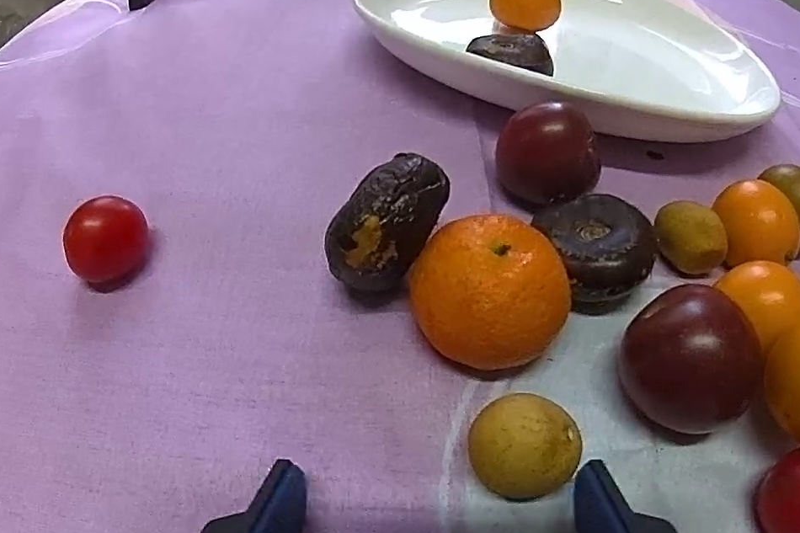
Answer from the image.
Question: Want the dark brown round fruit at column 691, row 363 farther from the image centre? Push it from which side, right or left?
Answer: Left

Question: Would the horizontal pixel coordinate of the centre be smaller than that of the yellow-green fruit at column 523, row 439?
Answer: Yes

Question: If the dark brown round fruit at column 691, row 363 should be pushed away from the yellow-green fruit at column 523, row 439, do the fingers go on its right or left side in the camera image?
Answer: Left

